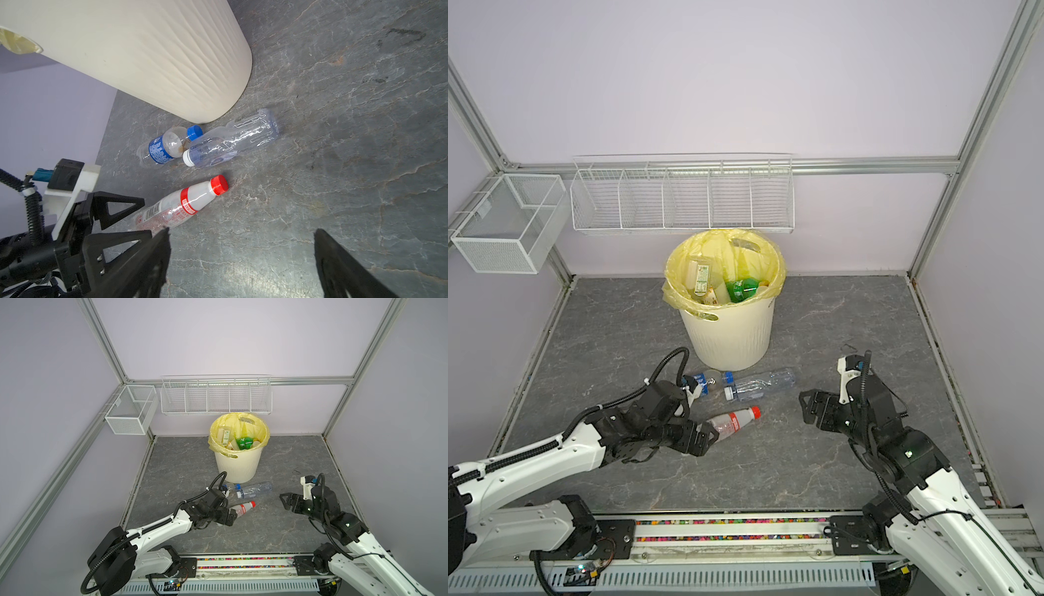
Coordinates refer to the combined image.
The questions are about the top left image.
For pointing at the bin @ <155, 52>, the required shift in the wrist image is up.
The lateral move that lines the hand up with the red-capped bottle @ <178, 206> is 10.6 centimeters left.
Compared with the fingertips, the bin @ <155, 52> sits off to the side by 10.3 centimeters left.
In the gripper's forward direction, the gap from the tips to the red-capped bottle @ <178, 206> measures 15.0 centimeters.
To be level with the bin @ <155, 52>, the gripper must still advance 17.0 centimeters.
